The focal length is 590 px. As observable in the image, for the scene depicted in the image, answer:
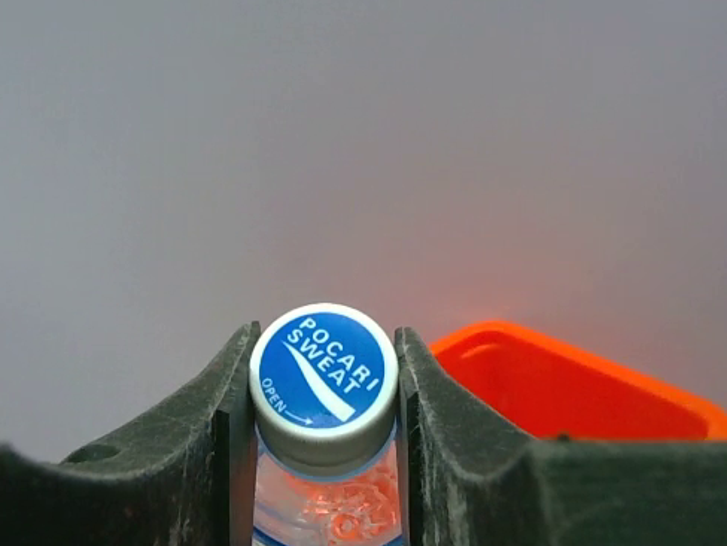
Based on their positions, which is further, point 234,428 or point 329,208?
point 329,208

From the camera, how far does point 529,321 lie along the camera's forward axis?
0.663 m

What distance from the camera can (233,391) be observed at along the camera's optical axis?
0.338 feet

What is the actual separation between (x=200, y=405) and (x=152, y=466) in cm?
2.7

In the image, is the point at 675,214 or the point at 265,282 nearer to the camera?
the point at 675,214

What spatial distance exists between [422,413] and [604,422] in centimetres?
53.7

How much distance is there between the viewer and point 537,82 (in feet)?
1.824

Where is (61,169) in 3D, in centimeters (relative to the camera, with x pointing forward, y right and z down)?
(65.5, -34.3, -11.8)

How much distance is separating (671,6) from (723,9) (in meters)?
0.044

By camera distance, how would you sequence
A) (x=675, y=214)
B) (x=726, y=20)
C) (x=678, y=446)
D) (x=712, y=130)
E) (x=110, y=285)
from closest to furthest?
1. (x=678, y=446)
2. (x=726, y=20)
3. (x=712, y=130)
4. (x=675, y=214)
5. (x=110, y=285)

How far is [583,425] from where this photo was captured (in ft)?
1.945

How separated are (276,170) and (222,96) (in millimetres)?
93

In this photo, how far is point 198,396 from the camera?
0.099 meters

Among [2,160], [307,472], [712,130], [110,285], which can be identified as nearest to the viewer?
[307,472]

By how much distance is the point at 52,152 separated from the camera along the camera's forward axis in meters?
0.645

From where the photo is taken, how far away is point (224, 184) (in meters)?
0.639

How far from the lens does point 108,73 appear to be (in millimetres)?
594

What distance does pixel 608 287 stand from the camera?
63.2cm

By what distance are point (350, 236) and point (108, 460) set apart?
1.903 ft

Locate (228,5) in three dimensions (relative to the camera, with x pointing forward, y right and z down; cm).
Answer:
(54.9, -12.8, -25.5)

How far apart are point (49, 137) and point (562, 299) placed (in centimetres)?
59.4

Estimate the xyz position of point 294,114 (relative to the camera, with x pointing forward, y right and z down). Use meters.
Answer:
(0.595, -0.071, -0.162)

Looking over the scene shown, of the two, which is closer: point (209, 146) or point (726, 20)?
point (726, 20)
